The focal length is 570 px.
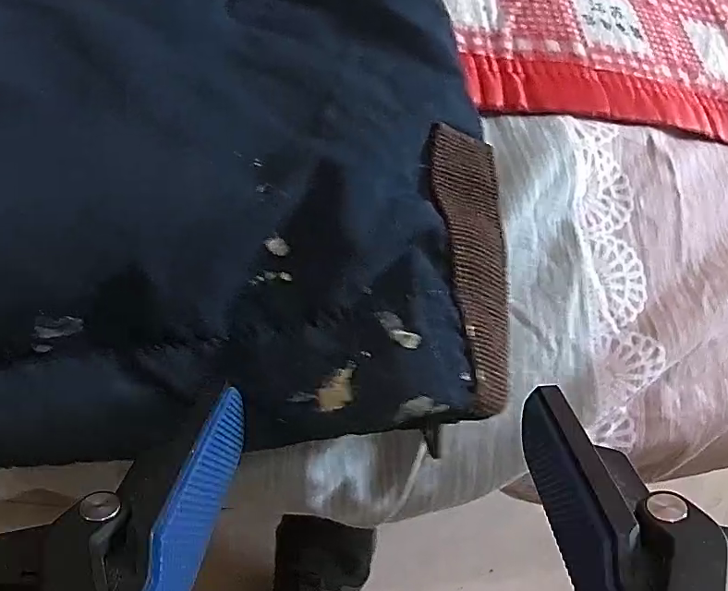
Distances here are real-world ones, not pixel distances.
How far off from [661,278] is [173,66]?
0.633 feet

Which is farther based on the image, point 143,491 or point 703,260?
point 703,260

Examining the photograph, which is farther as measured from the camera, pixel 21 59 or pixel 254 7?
pixel 254 7

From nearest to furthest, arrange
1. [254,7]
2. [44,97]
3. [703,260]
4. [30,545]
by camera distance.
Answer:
1. [30,545]
2. [44,97]
3. [254,7]
4. [703,260]

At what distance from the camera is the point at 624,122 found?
22.2 cm

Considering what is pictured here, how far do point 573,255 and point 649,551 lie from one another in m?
0.146

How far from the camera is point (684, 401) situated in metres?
0.202

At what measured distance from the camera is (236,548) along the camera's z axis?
59.3cm

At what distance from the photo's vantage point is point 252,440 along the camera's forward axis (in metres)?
0.153

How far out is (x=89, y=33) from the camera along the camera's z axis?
6.18 inches

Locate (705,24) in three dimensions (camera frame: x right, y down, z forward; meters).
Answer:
(0.196, -0.153, 0.259)

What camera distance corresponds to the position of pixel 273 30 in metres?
0.170

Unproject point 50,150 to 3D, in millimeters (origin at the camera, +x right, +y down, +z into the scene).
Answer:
(-87, -38, 137)

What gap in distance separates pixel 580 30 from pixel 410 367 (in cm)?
18.5

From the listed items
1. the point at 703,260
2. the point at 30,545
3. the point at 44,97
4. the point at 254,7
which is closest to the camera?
the point at 30,545

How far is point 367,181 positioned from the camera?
15.3 cm

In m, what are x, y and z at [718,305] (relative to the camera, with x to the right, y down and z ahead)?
(0.148, 0.007, 0.207)

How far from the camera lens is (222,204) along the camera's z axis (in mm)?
143

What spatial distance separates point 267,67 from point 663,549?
0.520 feet

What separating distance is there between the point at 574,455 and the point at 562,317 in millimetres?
113

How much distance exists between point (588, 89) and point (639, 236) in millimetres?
67

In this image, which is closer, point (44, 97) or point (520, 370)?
point (44, 97)

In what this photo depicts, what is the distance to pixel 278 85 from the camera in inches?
6.29
